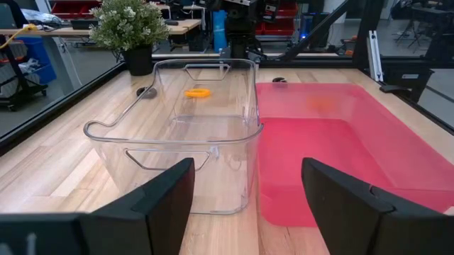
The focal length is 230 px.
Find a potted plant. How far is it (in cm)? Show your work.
Location: (131, 27)
Endpoints: (90, 37), (166, 37)
Size in pixels = 166 − 90 = 76 px
Physical size ≈ 19.4 cm
Depth = focal length × physical size / size in pixels = 230 × 19.4 / 76 = 58.7 cm
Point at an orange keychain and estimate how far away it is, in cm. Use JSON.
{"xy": [194, 92], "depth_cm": 56.7}
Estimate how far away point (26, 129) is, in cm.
40.4
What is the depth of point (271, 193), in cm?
22.2
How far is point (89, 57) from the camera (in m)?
3.780
